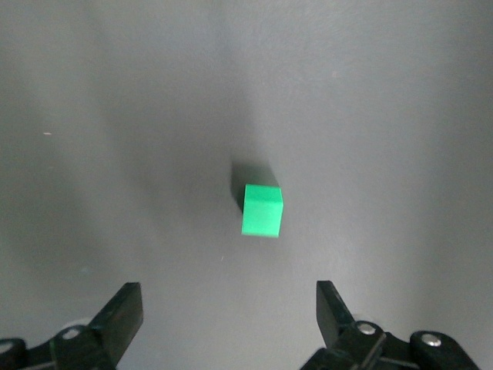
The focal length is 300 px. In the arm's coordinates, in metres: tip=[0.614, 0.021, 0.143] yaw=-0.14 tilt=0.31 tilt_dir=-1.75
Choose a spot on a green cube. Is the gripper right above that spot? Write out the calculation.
Green cube: at (263, 206)
Spot straight below the gripper: (239, 192)
Error right in the picture ≈ 0.022 m
Error up in the picture ≈ 0.001 m
Picture right, in the arm's axes = (cos(yaw), sin(yaw)) = (cos(-0.14), sin(-0.14)) = (0.990, -0.140)
Picture up, in the arm's axes = (-sin(yaw), cos(yaw)) = (0.140, 0.990)
Move = error right × picture right + error up × picture up = 0.022 × (0.990, -0.140) + 0.001 × (0.140, 0.990) = (0.022, -0.002) m
Target = tip + move = (0.614, 0.021) + (0.022, -0.002) = (0.636, 0.019) m
Distance to move = √(0.022² + (-0.002)²) = 0.022 m
Lined up (within 0.02 m)? 0.022 ≥ 0.02, so no
